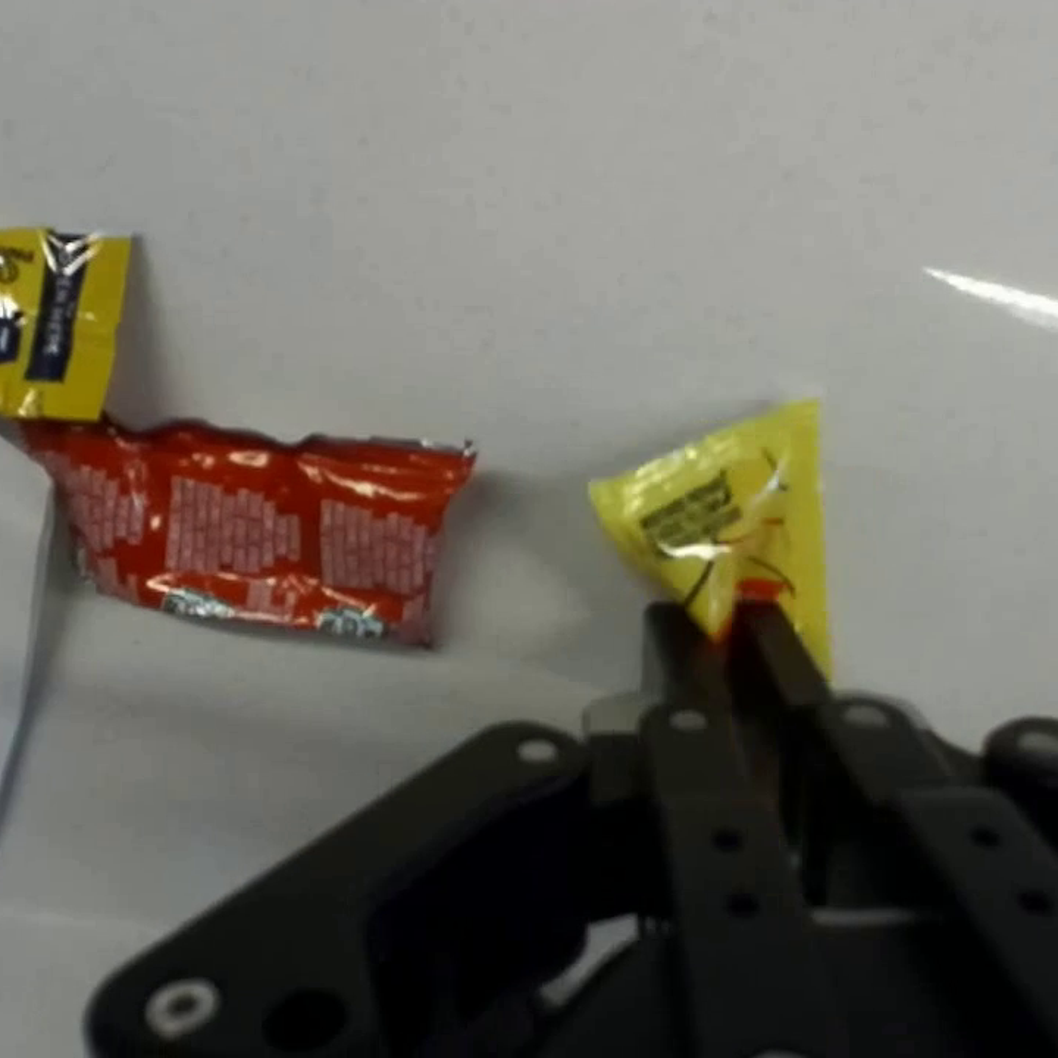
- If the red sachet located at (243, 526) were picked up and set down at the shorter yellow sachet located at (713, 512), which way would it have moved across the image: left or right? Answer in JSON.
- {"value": "right"}
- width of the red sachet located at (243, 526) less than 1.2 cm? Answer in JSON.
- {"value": false}
